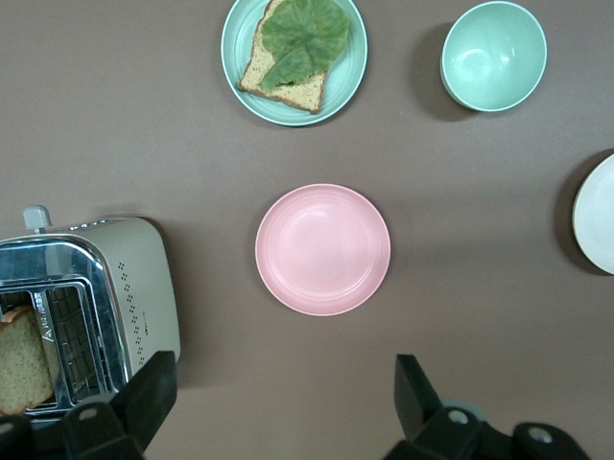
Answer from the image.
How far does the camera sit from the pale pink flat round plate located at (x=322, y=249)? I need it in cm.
approximately 56.5 centimetres
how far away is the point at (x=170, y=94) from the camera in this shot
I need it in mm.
approximately 529 millimetres
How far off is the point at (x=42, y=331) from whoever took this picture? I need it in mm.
approximately 410 millimetres
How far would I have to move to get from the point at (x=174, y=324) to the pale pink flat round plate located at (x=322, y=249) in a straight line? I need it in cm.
approximately 24.9 centimetres
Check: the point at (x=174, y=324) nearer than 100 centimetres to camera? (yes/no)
yes
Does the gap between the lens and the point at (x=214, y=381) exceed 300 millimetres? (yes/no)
yes
